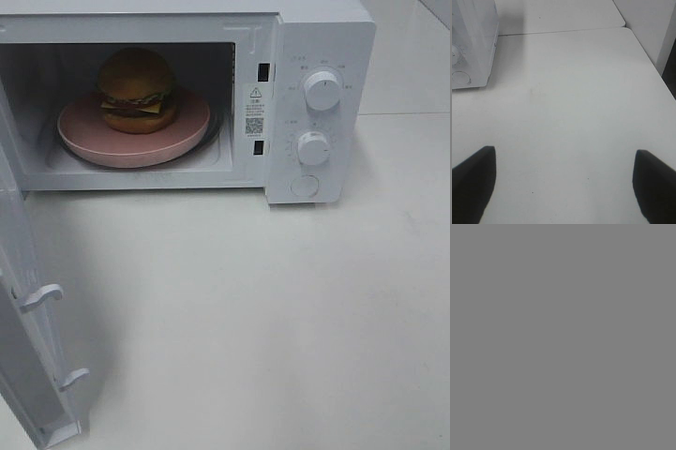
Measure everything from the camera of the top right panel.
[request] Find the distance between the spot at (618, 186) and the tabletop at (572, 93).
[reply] about 22.5 cm
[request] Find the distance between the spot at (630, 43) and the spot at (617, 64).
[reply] about 10.8 cm
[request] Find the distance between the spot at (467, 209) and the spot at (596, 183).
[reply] about 31.0 cm
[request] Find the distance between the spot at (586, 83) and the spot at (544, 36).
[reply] about 24.0 cm
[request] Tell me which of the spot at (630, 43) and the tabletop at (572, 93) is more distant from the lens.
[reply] the spot at (630, 43)
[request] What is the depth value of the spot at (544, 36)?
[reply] about 67.8 cm
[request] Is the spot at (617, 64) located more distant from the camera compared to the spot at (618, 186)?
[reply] yes
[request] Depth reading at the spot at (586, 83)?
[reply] about 53.4 cm
